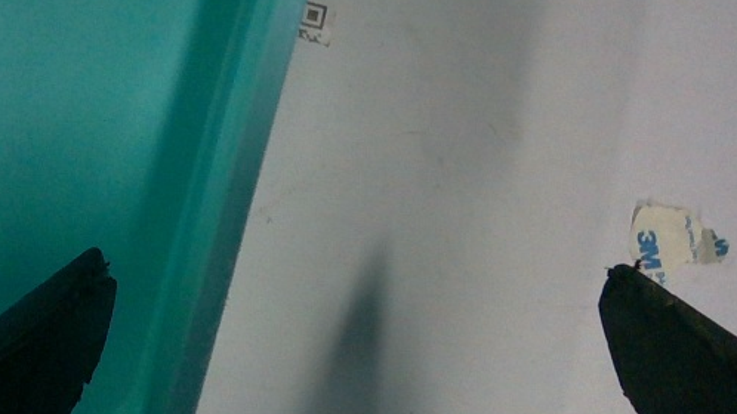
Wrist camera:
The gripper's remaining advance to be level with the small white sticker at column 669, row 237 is 7.3 cm.
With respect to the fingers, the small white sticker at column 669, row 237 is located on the right.
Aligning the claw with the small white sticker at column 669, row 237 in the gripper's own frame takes 10.7 cm to the right and 5.3 cm down.
